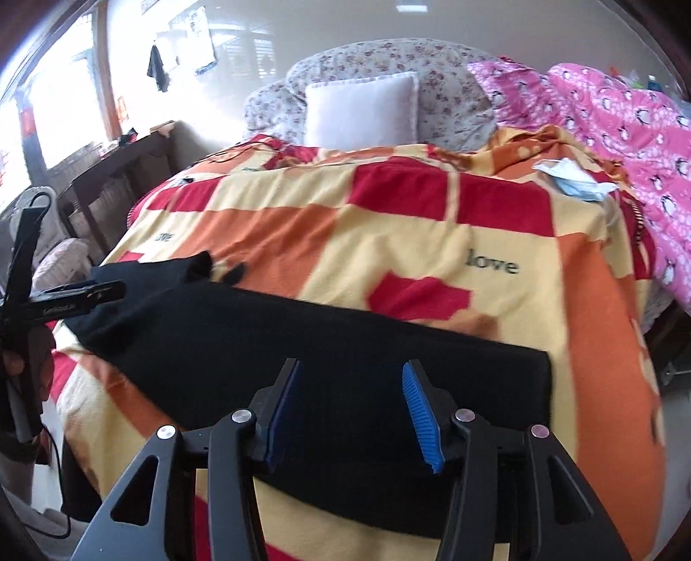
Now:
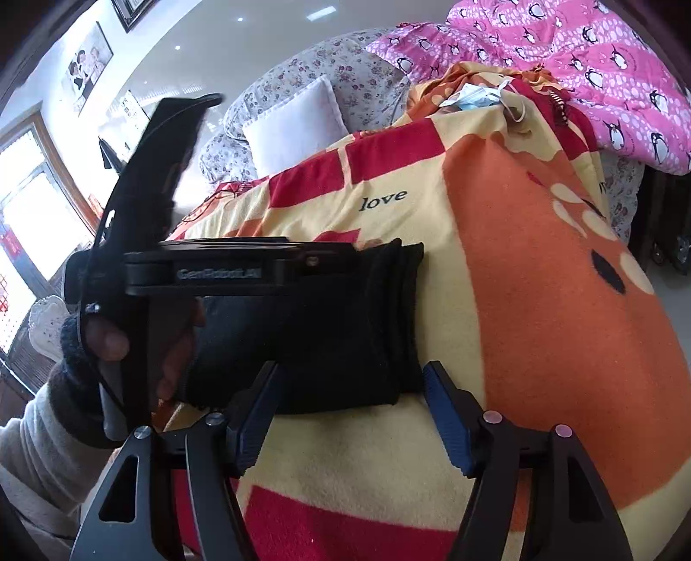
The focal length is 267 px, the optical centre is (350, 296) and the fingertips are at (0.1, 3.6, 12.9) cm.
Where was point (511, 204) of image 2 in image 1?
[610, 332]
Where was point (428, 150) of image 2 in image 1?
[542, 227]
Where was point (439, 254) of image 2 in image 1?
[554, 366]
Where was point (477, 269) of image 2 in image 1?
[582, 396]
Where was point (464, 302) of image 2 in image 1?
[569, 428]
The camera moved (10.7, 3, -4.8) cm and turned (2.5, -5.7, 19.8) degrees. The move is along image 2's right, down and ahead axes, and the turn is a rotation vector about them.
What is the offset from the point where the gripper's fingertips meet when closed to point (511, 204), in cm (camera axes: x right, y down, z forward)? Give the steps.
In image 1: (610, 332)
Lens distortion: too large to triangulate
Depth by eye ≈ 16.1 cm
Right of the camera ≈ 11.8 cm
Down from the camera ≈ -6.8 cm
From the fingertips = (right, down, depth) − fingertips = (11.8, -6.8, 16.1) − (0.1, 3.6, 12.9) = (11.7, -10.4, 3.2) cm
Would closing now pinch that exact spot? no
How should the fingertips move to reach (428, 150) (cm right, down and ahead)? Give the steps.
In image 1: (542, 227)
Lens distortion: too large to triangulate
Depth by eye ≈ 26.9 cm
Right of the camera ≈ 9.2 cm
Down from the camera ≈ -17.2 cm
From the fingertips = (right, down, depth) − fingertips = (9.2, -17.2, 26.9) − (0.1, 3.6, 12.9) = (9.1, -20.8, 14.0) cm
Would closing now pinch that exact spot? no
